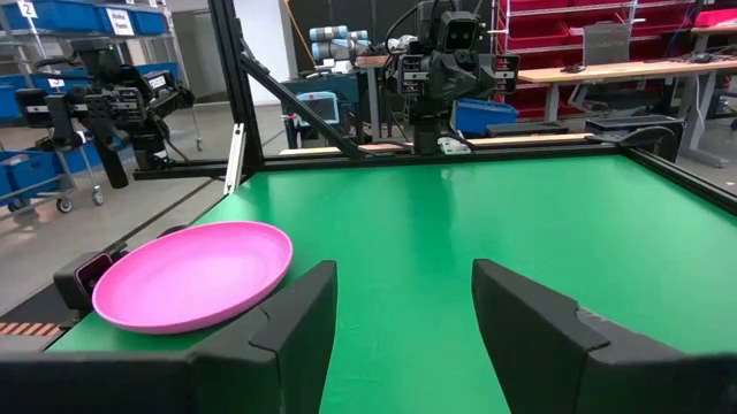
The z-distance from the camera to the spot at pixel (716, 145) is 125.5 inches.
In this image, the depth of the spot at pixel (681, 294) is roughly 13.1 inches.
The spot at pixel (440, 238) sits 18.2 inches from the camera.
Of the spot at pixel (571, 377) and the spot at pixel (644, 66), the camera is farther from the spot at pixel (644, 66).
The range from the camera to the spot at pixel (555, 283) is 14.3 inches.
